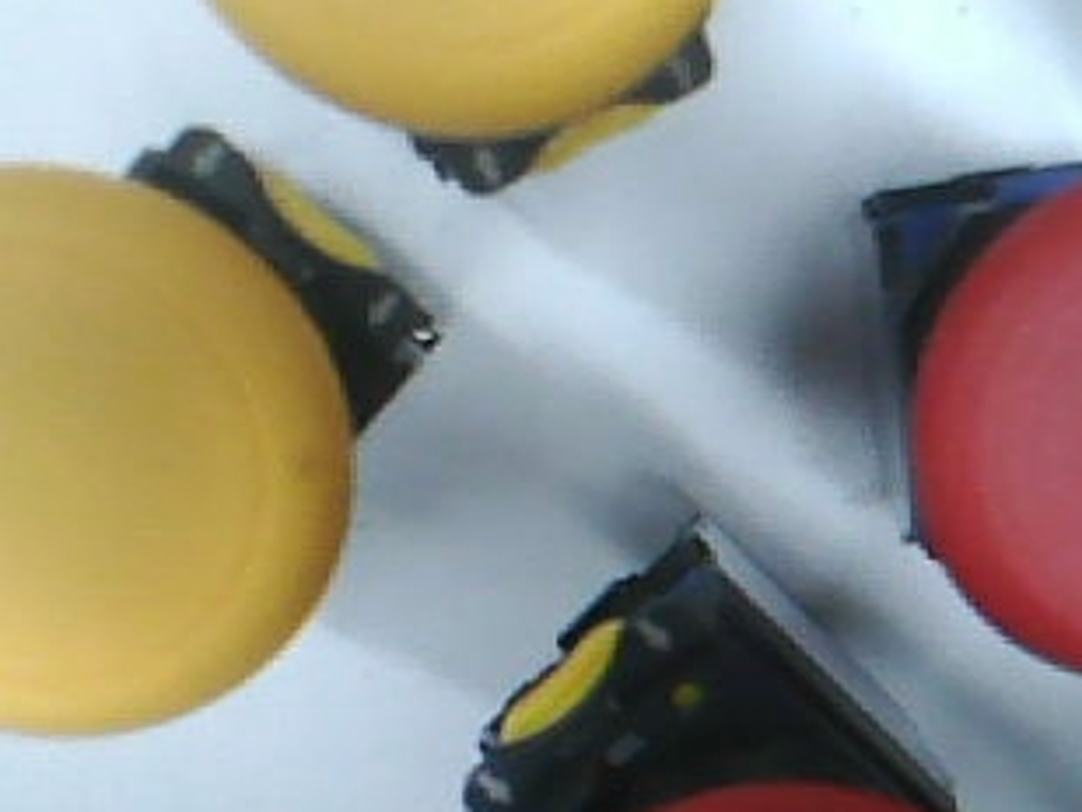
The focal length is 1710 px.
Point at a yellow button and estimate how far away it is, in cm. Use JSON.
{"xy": [50, 421], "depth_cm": 11.1}
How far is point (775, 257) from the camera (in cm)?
19.0
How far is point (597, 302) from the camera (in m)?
0.189
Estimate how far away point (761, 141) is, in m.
0.187
